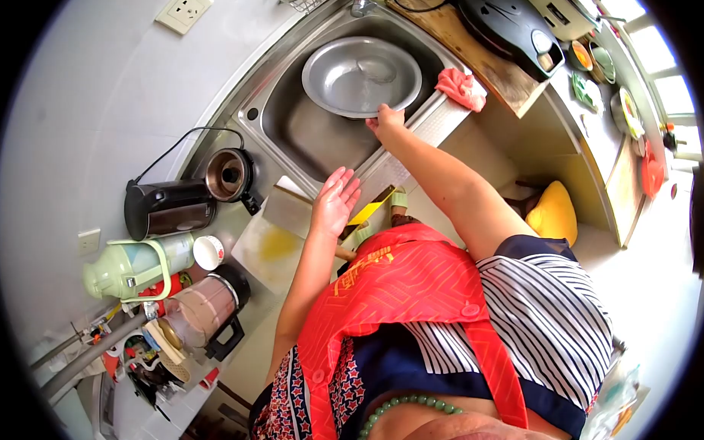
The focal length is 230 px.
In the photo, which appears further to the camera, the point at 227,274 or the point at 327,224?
the point at 227,274

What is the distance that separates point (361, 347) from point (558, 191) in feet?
3.692

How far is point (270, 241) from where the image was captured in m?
0.606

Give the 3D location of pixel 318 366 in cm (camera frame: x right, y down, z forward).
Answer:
(-3.7, 15.8, 21.5)

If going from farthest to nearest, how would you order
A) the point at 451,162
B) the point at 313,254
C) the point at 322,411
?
the point at 313,254
the point at 451,162
the point at 322,411

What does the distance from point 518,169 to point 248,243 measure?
5.006 feet

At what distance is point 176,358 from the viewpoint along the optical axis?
540mm

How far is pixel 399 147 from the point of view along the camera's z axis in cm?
43.1

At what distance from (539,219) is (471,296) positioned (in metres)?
0.935

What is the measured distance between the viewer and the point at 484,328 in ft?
0.512

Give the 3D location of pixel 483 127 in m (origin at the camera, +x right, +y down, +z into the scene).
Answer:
(0.900, -0.639, 1.333)

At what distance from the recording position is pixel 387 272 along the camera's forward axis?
0.807 ft

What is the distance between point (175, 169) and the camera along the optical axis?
54.9 cm

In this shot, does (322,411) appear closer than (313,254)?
Yes

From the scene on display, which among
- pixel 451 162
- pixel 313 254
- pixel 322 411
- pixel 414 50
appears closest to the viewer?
pixel 322 411

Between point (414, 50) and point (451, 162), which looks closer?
point (451, 162)

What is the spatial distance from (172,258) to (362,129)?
728 millimetres

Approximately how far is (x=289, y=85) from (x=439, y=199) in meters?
0.554

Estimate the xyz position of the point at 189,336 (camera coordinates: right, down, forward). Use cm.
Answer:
(-59.4, 42.5, 62.2)

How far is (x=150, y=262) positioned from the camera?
0.446 metres

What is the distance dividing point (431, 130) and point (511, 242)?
42.0cm

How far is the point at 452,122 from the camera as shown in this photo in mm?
530

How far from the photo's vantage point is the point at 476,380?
0.414 feet
